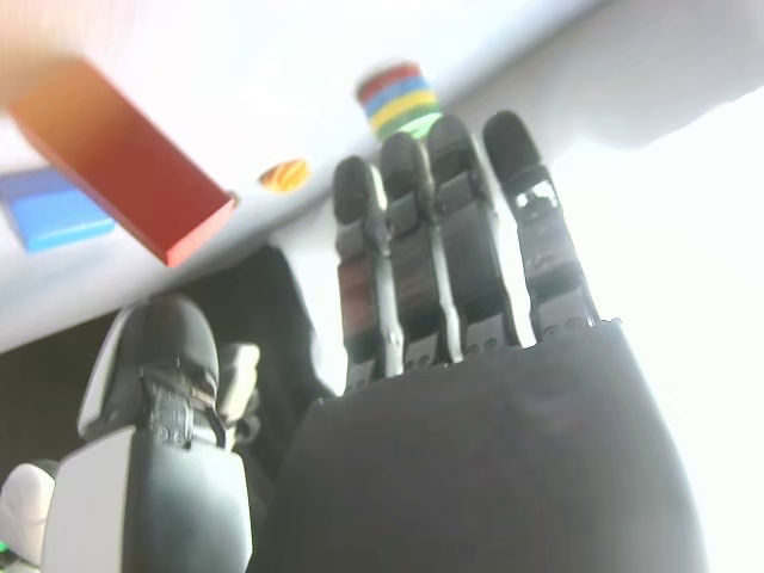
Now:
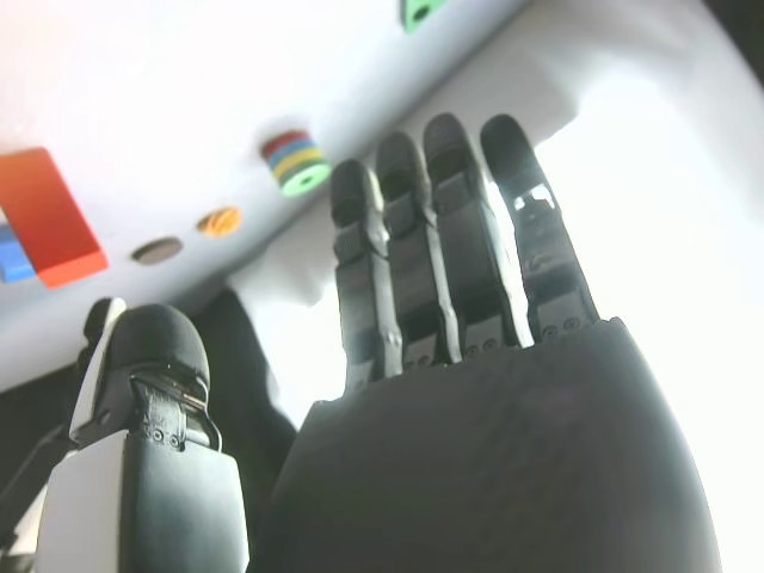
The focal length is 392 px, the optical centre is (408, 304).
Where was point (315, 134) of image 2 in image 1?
[426, 71]
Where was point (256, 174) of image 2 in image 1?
[346, 122]
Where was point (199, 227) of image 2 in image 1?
[262, 181]
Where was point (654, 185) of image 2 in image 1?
out of view
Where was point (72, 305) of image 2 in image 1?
[106, 261]
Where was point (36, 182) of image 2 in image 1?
[80, 118]
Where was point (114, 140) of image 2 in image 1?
[191, 58]
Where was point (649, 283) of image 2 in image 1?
out of view
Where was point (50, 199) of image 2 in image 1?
[103, 148]
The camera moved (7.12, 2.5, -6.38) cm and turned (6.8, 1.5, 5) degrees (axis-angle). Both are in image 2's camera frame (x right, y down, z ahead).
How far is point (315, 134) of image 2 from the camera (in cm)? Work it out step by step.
In image 1: (426, 71)
Lens distortion: small
Without the rotation = (426, 71) rotated by (-6.8, -1.5, -5) degrees = (398, 130)
Shift in x = 398 - 315 = 83 px
Pixels from centre = 398 - 408 = -10 px
Depth = (focal length * move right - pixels from centre * move ahead) / shift = (392 * 7.12 - (-10) * (-6.38)) / 83 = (2791.04 - 63.8) / 83 = 2727.24 / 83 = 32.9 cm
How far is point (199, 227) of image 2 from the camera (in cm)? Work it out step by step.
In image 1: (262, 181)
Lens distortion: small
Without the rotation = (262, 181) rotated by (-6.8, -1.5, -5) degrees = (246, 243)
Shift in x = 246 - 199 = 47 px
Pixels from centre = 246 - 408 = -162 px
Depth = (focal length * move right - pixels from centre * move ahead) / shift = (392 * 7.12 - (-162) * (-6.38)) / 47 = (2791.04 - 1033.56) / 47 = 1757.48 / 47 = 37.4 cm
